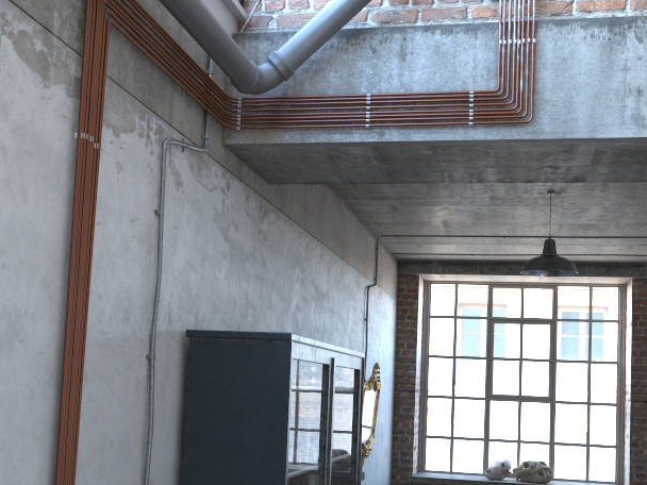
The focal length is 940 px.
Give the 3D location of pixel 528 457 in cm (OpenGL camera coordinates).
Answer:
(299, -314, -1367)

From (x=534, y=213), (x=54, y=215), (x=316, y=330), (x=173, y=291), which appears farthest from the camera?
(x=534, y=213)

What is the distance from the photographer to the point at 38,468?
3.43 metres

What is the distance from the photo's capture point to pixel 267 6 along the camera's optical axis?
227 inches

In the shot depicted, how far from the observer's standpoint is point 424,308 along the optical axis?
14.2m

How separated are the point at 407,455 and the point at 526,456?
6.00 ft

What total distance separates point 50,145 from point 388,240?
859 cm

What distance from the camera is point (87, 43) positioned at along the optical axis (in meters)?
3.77

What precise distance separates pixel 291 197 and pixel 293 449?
2.71m

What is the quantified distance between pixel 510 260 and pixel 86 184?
1007cm

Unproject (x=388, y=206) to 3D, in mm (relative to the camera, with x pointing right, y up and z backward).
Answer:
(668, 360, -9728)

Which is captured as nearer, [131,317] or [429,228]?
[131,317]

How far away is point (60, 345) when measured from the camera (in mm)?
3602

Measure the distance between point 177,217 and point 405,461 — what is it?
9.20 metres

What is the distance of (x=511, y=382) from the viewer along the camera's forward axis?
13896 millimetres

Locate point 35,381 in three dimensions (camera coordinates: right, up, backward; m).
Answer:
(-1.06, -0.51, -3.41)

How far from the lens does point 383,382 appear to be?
12.4m

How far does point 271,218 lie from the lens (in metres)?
6.70

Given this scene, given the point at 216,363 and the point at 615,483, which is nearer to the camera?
the point at 216,363

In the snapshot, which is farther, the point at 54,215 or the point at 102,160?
the point at 102,160

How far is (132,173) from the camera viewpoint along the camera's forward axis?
14.1ft

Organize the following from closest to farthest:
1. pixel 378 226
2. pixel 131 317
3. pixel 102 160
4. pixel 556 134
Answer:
pixel 102 160, pixel 131 317, pixel 556 134, pixel 378 226

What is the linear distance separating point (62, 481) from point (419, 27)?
3.25 meters
